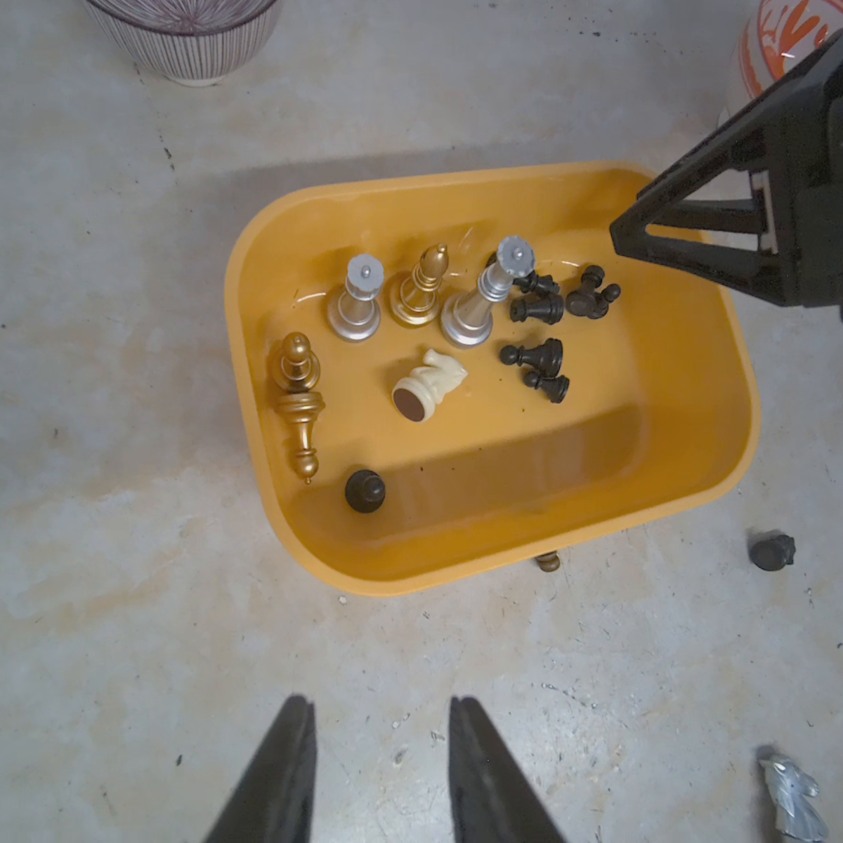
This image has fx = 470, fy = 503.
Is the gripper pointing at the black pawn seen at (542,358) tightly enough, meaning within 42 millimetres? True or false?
false

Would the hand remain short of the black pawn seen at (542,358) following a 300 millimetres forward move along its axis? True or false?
false

